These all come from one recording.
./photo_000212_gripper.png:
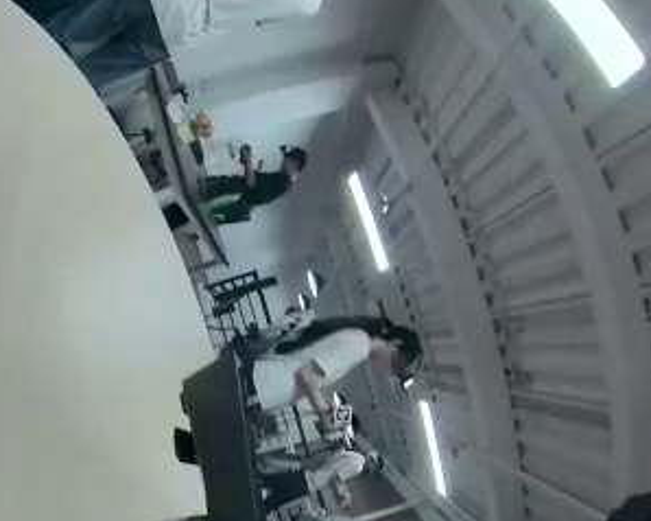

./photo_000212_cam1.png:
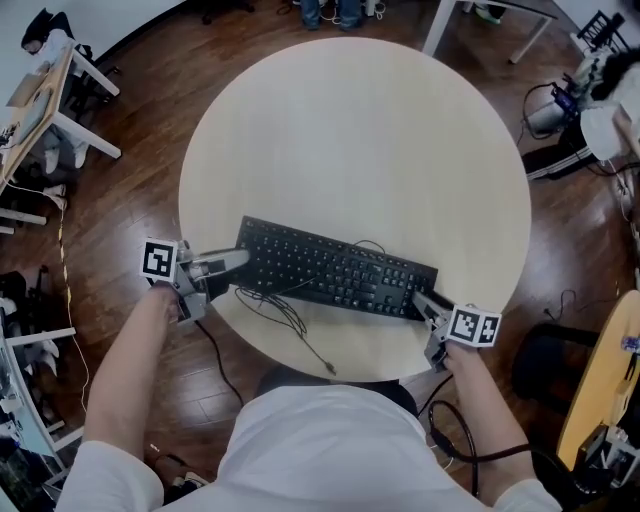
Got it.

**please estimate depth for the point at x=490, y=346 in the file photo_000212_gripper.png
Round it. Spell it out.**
Two hundred ninety-one centimetres

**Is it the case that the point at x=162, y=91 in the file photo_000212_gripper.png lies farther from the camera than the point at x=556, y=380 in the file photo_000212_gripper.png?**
No

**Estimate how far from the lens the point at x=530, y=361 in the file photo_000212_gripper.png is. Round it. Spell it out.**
Two hundred fifty-five centimetres

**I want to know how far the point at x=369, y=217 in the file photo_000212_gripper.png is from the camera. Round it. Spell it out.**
Three hundred eighty-six centimetres

